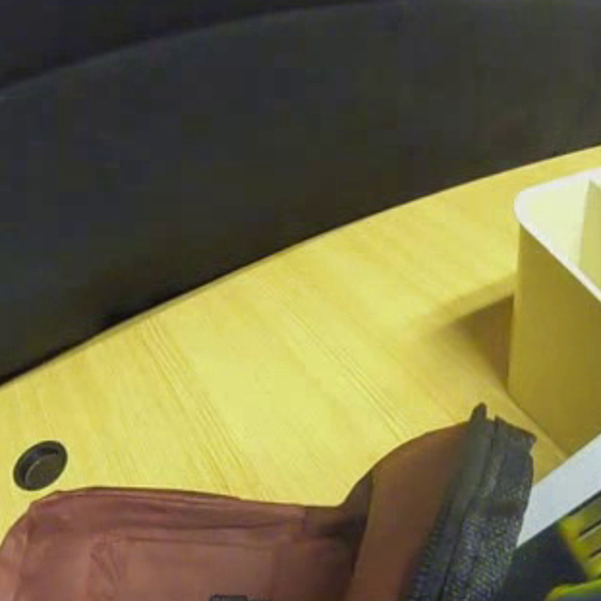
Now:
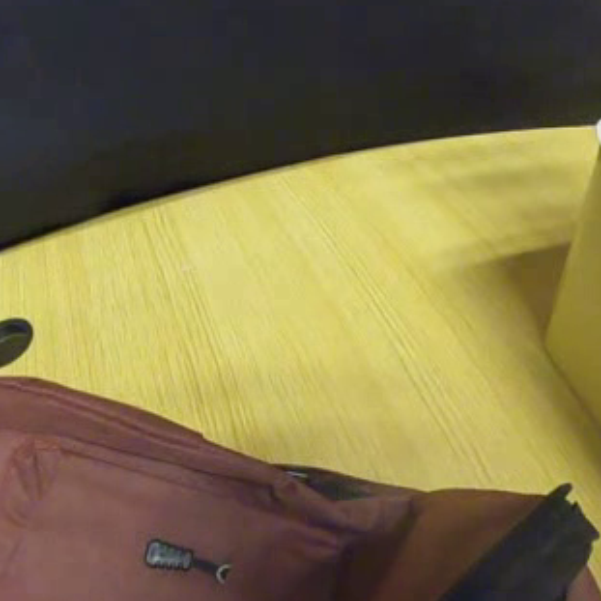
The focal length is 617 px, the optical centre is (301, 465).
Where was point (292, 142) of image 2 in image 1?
[256, 241]
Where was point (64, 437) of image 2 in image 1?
[130, 527]
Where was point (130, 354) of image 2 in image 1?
[158, 453]
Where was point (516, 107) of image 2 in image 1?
[444, 171]
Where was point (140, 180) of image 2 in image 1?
[130, 295]
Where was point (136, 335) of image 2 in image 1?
[159, 436]
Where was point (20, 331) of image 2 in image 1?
[53, 452]
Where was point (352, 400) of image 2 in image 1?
[356, 466]
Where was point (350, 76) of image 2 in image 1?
[295, 175]
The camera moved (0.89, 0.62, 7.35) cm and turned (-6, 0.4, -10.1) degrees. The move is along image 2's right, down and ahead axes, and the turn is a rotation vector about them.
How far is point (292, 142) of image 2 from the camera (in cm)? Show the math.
Match in image 1: (256, 241)
Lens distortion: too large to triangulate
Depth ≈ 48.6 cm
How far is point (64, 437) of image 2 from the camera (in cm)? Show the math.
Match in image 1: (130, 527)
Lens distortion: too large to triangulate
Depth ≈ 28.8 cm
